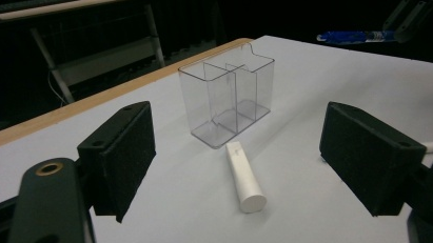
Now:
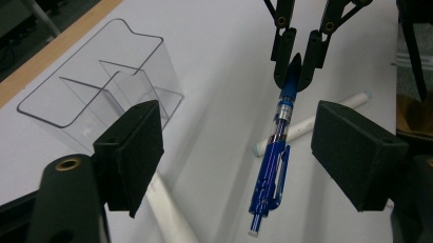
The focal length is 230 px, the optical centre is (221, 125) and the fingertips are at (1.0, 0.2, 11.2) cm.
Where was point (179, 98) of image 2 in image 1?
[266, 111]
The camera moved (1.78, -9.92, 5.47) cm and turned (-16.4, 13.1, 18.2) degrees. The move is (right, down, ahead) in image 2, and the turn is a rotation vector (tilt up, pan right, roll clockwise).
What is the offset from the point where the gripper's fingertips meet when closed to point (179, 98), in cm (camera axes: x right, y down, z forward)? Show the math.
Same point in image 1: (266, 111)
Lens distortion: small
Corrected for the turn = (266, 111) rotated by (16.4, -13.1, -18.2) degrees = (197, 38)
Parallax in y = 38 − 98 = -60 px
Pixels from centre = 38 − 125 = -87 px
Depth = (focal length × move down − pixels from centre × move ahead) ÷ parallax = (230 × (-9.92) − (-87) × 5.47) ÷ (-60) = (-2281.6 − (-475.89)) ÷ (-60) = -1805.71 ÷ (-60) = 30.1 cm
Right of the camera = (x − centre x) × depth ÷ focal length = (179 − 221) × 30.1 ÷ 230 = -5.5 cm
Down from the camera = (y − centre y) × depth ÷ focal length = (98 − 125) × 30.1 ÷ 230 = -3.5 cm
From the fingertips = (right, down, depth) − fingertips = (-5.5, -3.5, 30.1) − (1.0, 0.2, 11.2) = (-6.5, -3.7, 18.9) cm
Would closing now pinch that exact spot? no
